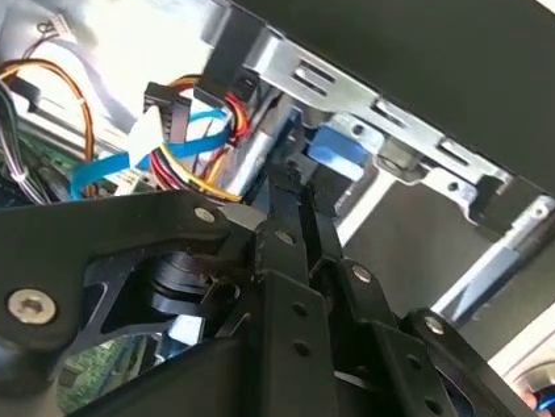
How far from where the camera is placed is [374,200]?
0.567 ft

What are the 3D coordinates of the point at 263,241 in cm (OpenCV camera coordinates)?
(-0.3, 0.7, 11.7)

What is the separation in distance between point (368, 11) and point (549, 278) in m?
0.099

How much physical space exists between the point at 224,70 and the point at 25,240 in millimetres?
76

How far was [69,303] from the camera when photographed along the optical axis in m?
0.072

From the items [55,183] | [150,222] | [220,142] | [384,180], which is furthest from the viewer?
[55,183]

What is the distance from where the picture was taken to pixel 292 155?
0.170 m

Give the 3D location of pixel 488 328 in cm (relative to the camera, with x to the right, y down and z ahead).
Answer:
(6.9, 3.9, 17.3)

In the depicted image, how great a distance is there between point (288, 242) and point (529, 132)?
72 millimetres

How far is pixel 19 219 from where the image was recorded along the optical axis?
0.268ft

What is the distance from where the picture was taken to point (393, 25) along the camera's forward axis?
5.05 inches

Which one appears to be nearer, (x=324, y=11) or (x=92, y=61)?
(x=324, y=11)

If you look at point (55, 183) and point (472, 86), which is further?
point (55, 183)

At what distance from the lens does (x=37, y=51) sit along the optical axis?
296mm

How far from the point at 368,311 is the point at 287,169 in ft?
0.222

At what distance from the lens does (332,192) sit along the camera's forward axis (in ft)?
0.573

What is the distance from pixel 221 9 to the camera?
13.1cm

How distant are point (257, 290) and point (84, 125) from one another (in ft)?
0.759

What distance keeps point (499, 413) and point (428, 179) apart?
81 millimetres

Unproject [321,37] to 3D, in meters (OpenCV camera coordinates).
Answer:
(0.011, -0.041, 0.130)

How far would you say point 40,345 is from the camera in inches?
2.52

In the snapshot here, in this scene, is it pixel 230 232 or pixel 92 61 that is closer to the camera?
pixel 230 232

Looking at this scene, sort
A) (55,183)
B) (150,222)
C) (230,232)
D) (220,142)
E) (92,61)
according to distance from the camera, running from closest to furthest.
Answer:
(150,222)
(230,232)
(220,142)
(55,183)
(92,61)
